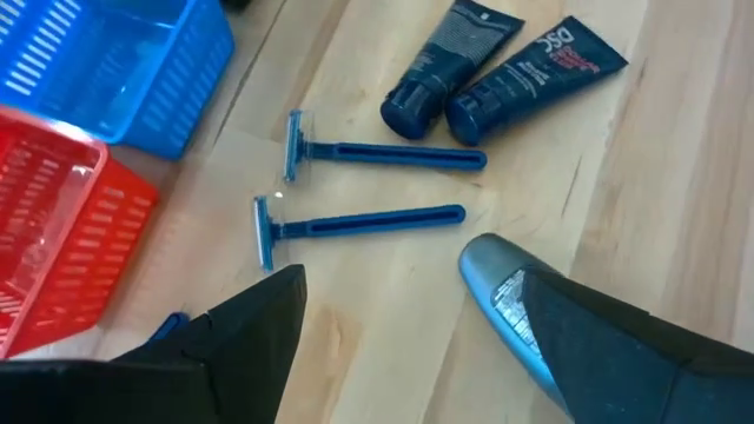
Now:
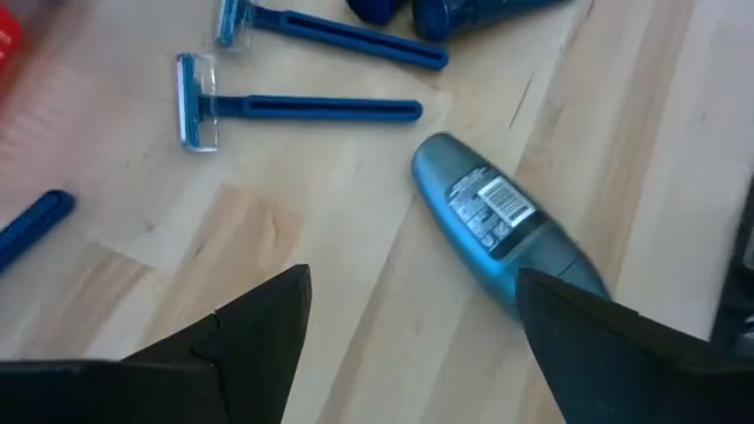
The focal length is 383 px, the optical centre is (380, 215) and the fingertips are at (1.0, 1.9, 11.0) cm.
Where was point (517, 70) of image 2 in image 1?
[564, 153]
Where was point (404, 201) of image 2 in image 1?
[457, 302]
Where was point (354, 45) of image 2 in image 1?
[397, 162]
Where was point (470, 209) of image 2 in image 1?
[516, 312]
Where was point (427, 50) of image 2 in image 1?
[464, 155]
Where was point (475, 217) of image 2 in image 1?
[521, 321]
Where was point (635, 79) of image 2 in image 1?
[711, 140]
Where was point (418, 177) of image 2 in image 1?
[466, 278]
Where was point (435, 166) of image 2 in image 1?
[480, 268]
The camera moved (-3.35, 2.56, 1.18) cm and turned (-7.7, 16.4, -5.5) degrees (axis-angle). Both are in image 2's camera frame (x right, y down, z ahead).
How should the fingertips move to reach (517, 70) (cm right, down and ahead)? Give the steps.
In image 1: (564, 153)
Lens distortion: small
Without the rotation = (564, 153) rotated by (7.7, -16.4, 5.5) degrees = (452, 119)
Disparity in x = 452 - 517 = -65 px
Pixels from centre = 452 - 380 = 72 px
Depth = (focal length · move right - pixels from centre · move ahead) / disparity = (383 · (-3.35) - 72 · 1.18) / (-65) = (-1283.05 - 84.96) / (-65) = -1368.01 / (-65) = 21.0 cm
Right of the camera ≈ 7.6 cm
Down from the camera ≈ -8.0 cm
Offset = (right, down, depth) - fingertips = (7.6, -8.0, 21.0) - (1.0, 1.9, 11.0) = (6.6, -9.9, 10.0) cm
Would closing now pinch that exact spot? no
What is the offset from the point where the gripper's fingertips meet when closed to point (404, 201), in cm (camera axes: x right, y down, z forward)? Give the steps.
In image 1: (457, 302)
Lens distortion: small
Without the rotation = (457, 302) rotated by (7.7, -16.4, 5.5) degrees = (340, 250)
Disparity in x = 340 - 404 = -64 px
Pixels from centre = 340 - 380 = -40 px
Depth = (focal length · move right - pixels from centre · move ahead) / disparity = (383 · (-3.35) - (-40) · 1.18) / (-64) = (-1283.05 - (-47.2)) / (-64) = -1235.85 / (-64) = 19.3 cm
Right of the camera = (x - centre x) · depth / focal length = (404 - 380) · 19.3 / 383 = 1.2 cm
Down from the camera = (y - centre y) · depth / focal length = (201 - 215) · 19.3 / 383 = -0.7 cm
Offset = (right, down, depth) - fingertips = (1.2, -0.7, 19.3) - (1.0, 1.9, 11.0) = (0.2, -2.6, 8.3) cm
Would closing now pinch that exact spot? no
